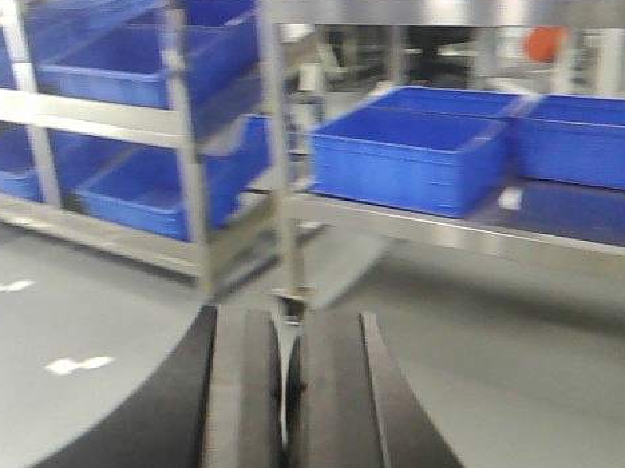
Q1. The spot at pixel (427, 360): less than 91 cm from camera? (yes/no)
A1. No

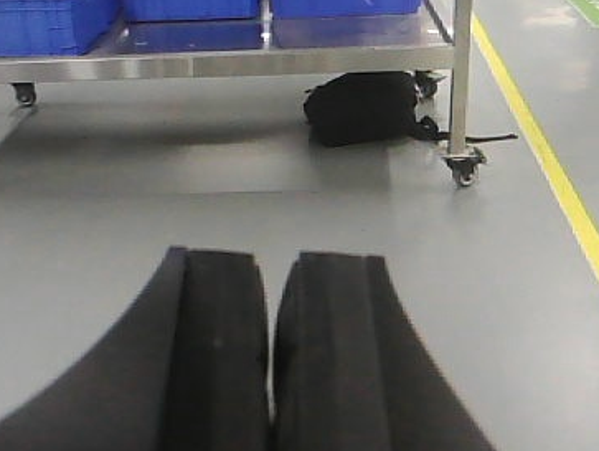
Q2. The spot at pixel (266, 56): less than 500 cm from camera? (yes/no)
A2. Yes

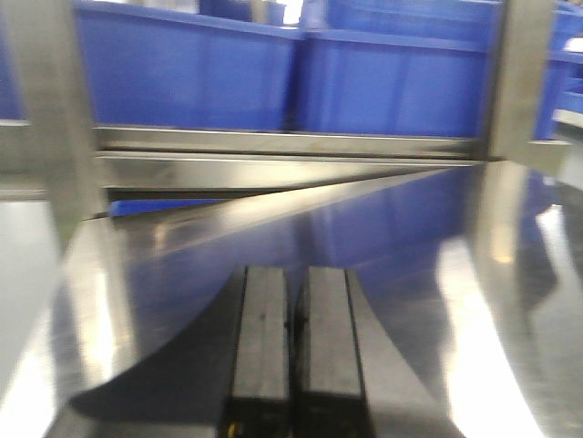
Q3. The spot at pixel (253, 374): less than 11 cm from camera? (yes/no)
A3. Yes

